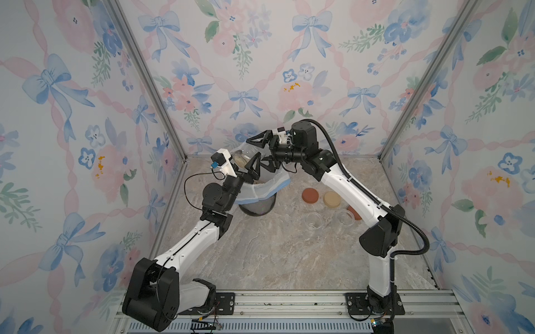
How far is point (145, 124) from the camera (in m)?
0.910
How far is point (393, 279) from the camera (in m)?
0.607
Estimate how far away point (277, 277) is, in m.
0.820
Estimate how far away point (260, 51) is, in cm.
84.0
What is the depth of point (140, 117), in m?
0.873
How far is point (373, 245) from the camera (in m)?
0.526
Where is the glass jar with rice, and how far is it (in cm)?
(312, 220), 95.9 cm
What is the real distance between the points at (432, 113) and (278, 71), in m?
0.688
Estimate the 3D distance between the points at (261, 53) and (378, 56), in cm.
48.0
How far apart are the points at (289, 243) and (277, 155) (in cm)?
44.2
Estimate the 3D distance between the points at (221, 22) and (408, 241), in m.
1.167
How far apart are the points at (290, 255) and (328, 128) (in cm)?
68.4
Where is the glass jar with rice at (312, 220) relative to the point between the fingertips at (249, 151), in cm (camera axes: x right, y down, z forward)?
26.1, 28.4, 26.1
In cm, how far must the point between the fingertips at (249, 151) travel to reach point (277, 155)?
10.1
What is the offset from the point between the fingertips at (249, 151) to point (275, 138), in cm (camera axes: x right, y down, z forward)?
8.4, -3.7, -4.4
